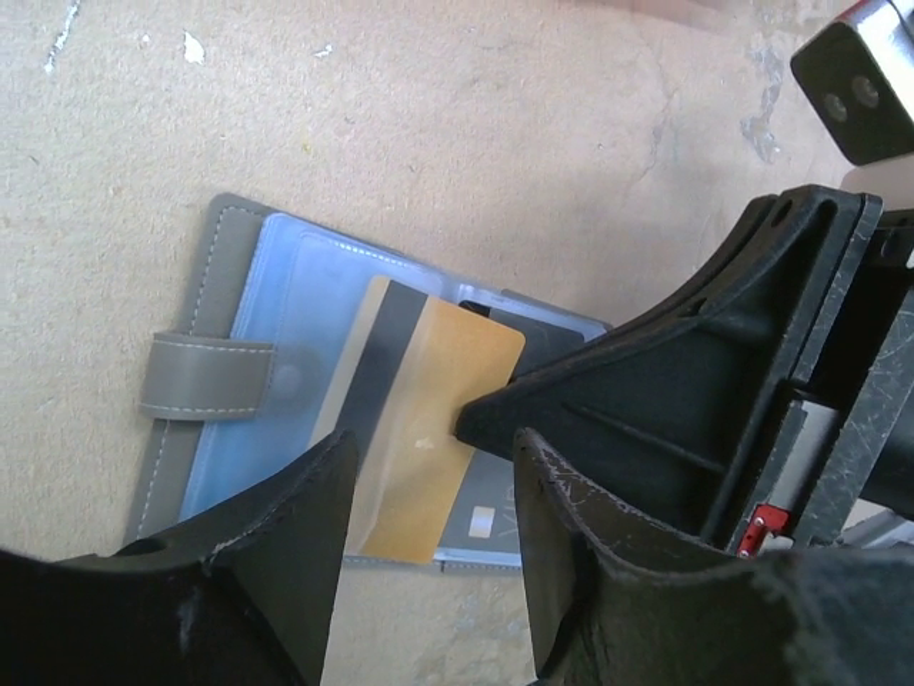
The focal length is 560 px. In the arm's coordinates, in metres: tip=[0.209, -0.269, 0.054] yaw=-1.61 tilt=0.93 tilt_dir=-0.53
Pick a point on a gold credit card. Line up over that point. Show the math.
Gold credit card: at (414, 429)
Going straight down, the gripper lands at: (385, 423)
Offset right in the image ~ 0.010 m
Offset up in the image ~ -0.003 m
Image right, in the arm's axes = (cos(yaw), sin(yaw)) = (cos(-1.61), sin(-1.61)) = (-0.039, -0.999)
Image up, in the arm's axes = (-sin(yaw), cos(yaw)) = (0.999, -0.039)
Move = offset right * image right + offset up * image up = 0.010 * (-0.039, -0.999) + (-0.003) * (0.999, -0.039) = (-0.003, -0.010) m
Target = tip + move = (0.209, -0.269) + (-0.003, -0.010) = (0.206, -0.279) m
Length of the move = sqrt((-0.003)**2 + (-0.010)**2) = 0.010 m
Lined up before moving (within 0.02 m)? 0.010 < 0.02, so yes
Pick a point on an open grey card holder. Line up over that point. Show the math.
Open grey card holder: at (243, 307)
Going straight down, the gripper lands at: (385, 423)
Offset right in the image ~ -0.039 m
Offset up in the image ~ 0.035 m
Image right, in the arm's axes = (cos(yaw), sin(yaw)) = (cos(-1.61), sin(-1.61)) = (-0.039, -0.999)
Image up, in the arm's axes = (-sin(yaw), cos(yaw)) = (0.999, -0.039)
Move = offset right * image right + offset up * image up = -0.039 * (-0.039, -0.999) + 0.035 * (0.999, -0.039) = (0.036, 0.038) m
Target = tip + move = (0.209, -0.269) + (0.036, 0.038) = (0.245, -0.231) m
Length of the move = sqrt(0.036**2 + 0.038**2) = 0.052 m
Lined up before moving (within 0.02 m)? 0.052 >= 0.02, so no
